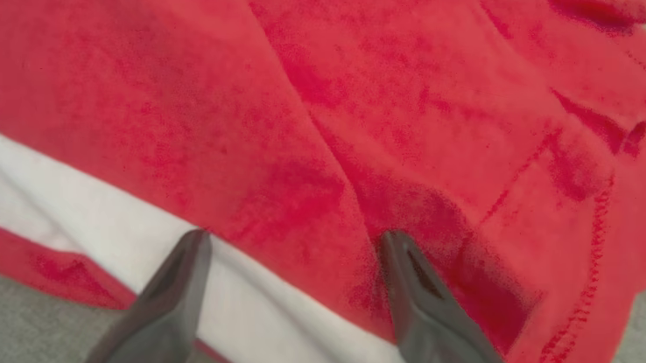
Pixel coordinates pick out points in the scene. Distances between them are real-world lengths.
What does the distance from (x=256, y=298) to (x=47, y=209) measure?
55 millimetres

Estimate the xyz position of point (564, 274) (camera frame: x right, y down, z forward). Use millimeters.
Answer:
(63, 24, 115)

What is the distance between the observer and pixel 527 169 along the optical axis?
12.8 centimetres

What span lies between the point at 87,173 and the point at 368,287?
0.246ft

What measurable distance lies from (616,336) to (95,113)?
149 mm

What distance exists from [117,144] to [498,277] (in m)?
0.101

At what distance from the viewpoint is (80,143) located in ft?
0.342

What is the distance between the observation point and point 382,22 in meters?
0.143

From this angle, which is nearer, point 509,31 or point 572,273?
point 572,273

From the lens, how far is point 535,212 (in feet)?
0.399

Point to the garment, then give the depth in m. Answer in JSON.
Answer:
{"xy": [291, 84], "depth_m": 0.119}

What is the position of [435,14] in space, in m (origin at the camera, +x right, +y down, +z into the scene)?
(0.036, -0.054, 0.147)

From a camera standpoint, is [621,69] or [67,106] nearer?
[67,106]

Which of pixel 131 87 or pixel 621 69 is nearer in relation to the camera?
pixel 131 87

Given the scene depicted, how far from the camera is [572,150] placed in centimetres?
13.1

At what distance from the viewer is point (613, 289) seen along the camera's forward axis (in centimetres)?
11.9

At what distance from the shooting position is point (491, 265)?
108 mm

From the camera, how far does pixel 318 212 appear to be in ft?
0.348
